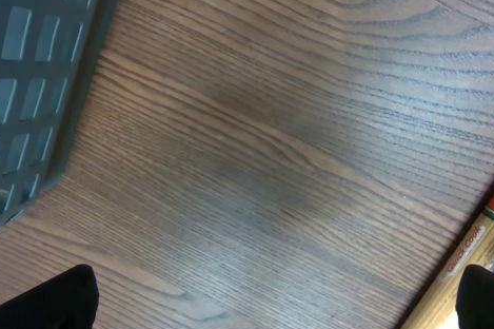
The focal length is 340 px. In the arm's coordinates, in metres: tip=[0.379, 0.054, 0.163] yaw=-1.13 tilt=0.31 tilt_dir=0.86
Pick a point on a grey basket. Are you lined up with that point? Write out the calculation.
Grey basket: pixel (21, 21)
Going straight down, the gripper lands at: (299, 168)
Offset right in the image ~ -0.133 m
Offset up in the image ~ 0.088 m
Image right, in the arm's axes = (cos(yaw), sin(yaw)) = (cos(-1.13), sin(-1.13)) = (0.427, -0.904)
Image up, in the arm's axes = (-sin(yaw), cos(yaw)) = (0.904, 0.427)
Move = offset right * image right + offset up * image up = -0.133 * (0.427, -0.904) + 0.088 * (0.904, 0.427) = (0.023, 0.158) m
New position = tip + move = (0.379, 0.054) + (0.023, 0.158) = (0.402, 0.212) m
Distance to move = sqrt(0.023**2 + 0.158**2) = 0.160 m
Lined up (within 0.02 m)? 0.160 >= 0.02, so no
